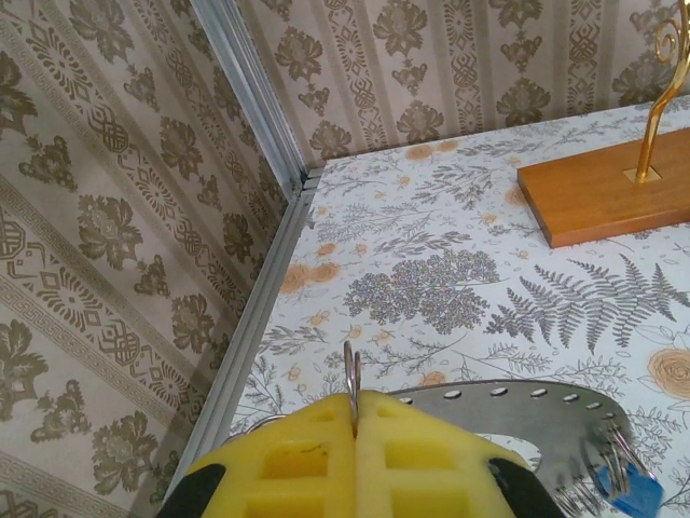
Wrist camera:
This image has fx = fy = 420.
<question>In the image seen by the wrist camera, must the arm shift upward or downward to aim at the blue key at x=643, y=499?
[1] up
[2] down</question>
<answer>2</answer>
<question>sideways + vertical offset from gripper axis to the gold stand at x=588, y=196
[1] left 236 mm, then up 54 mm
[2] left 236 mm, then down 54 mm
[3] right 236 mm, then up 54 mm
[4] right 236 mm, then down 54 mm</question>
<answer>4</answer>
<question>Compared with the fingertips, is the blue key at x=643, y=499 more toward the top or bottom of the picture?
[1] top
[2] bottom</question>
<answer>2</answer>
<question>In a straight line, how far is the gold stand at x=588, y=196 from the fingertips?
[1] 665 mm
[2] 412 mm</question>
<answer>2</answer>
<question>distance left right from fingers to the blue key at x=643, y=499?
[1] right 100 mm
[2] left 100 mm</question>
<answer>1</answer>
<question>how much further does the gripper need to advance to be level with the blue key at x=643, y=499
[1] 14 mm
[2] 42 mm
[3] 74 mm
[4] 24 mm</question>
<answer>4</answer>
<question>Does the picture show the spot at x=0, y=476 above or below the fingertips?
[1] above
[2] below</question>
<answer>2</answer>
